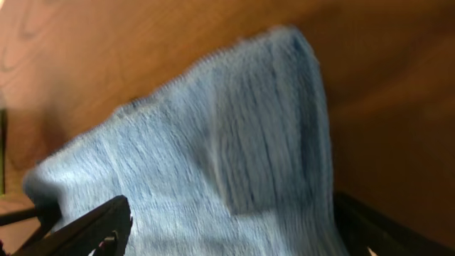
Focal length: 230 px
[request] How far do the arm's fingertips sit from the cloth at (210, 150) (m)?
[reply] 0.034 m
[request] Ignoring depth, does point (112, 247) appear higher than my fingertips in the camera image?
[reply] no
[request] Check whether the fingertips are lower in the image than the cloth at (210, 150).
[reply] yes
